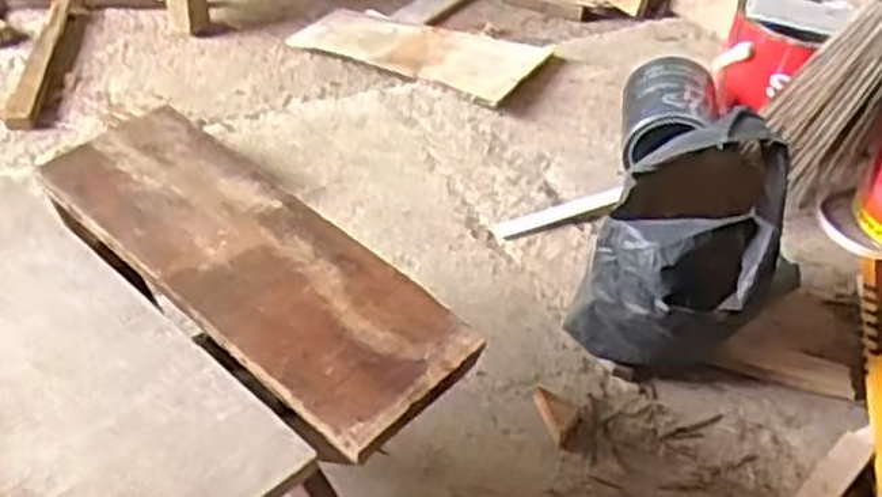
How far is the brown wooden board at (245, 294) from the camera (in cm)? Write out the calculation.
Endpoints: (118, 125), (417, 413)
Actual size ≈ 29.0 cm
Apparent size = √((417 - 118)² + (413 - 125)²) = 415 px
Focal length ≈ 940 px
Distance from the camera = focal length × actual size / apparent size = 940 × 29.0 / 415 = 65.7 cm
